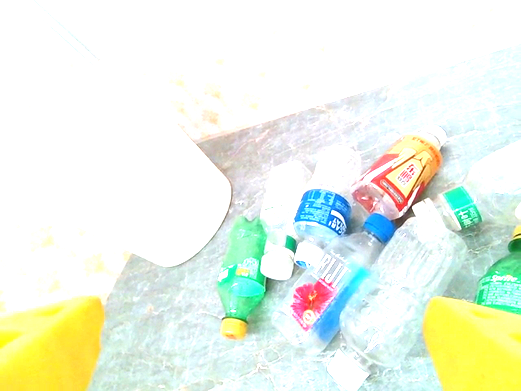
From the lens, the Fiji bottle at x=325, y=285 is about 0.316 meters away.
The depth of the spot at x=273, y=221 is 0.416 meters.
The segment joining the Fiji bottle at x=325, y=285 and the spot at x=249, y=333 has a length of 0.145 meters.
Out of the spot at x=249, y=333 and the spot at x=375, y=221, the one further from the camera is the spot at x=249, y=333.
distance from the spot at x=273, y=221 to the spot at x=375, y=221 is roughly 0.132 meters
